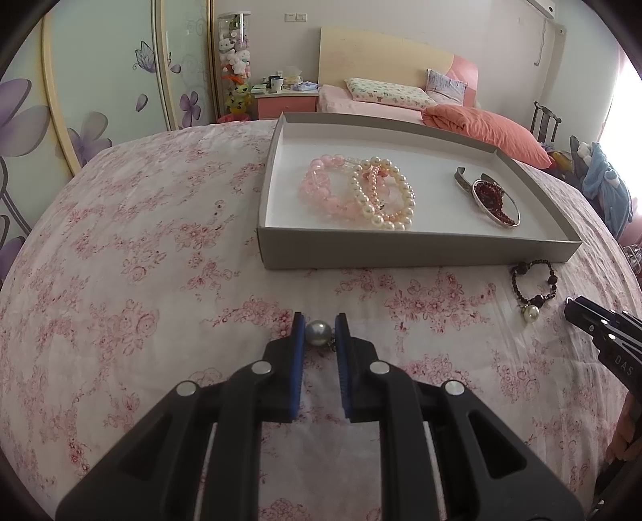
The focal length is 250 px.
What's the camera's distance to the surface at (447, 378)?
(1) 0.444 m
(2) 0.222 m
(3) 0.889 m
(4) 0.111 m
4
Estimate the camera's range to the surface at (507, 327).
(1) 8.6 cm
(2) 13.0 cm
2
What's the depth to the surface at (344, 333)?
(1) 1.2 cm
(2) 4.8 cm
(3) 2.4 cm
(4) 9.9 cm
4
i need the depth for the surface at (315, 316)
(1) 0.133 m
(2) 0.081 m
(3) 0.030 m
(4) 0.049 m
1
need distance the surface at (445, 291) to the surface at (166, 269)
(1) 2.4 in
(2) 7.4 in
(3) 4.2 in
2
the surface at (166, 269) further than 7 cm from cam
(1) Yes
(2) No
1
